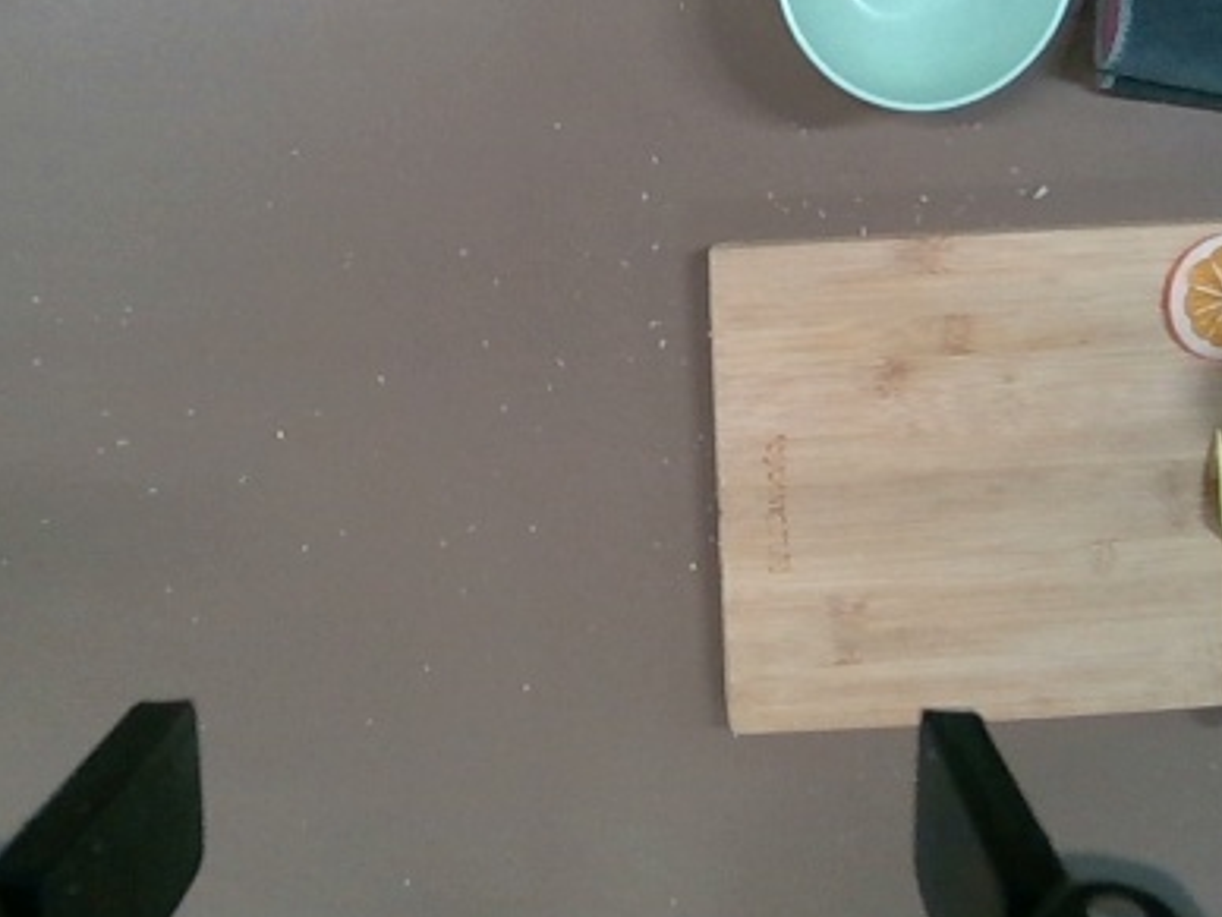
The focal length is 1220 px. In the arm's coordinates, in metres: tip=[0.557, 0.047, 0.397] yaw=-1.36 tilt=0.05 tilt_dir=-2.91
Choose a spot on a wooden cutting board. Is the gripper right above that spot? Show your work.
Wooden cutting board: at (968, 493)
Spot straight below the gripper: (617, 281)
Gap right in the picture: about 0.162 m
Gap up in the picture: about -0.099 m
Picture right, in the arm's axes = (cos(yaw), sin(yaw)) = (cos(-1.36), sin(-1.36)) = (0.209, -0.978)
Picture up, in the arm's axes = (-sin(yaw), cos(yaw)) = (0.978, 0.209)
Move = gap right * picture right + gap up * picture up = 0.162 * (0.209, -0.978) + (-0.099) * (0.978, 0.209) = (-0.063, -0.179) m
New position = tip + move = (0.557, 0.047) + (-0.063, -0.179) = (0.494, -0.132) m
Distance to move = sqrt((-0.063)^2 + (-0.179)^2) = 0.190 m
Lined up (within 0.02 m)? 0.190 >= 0.02, so no
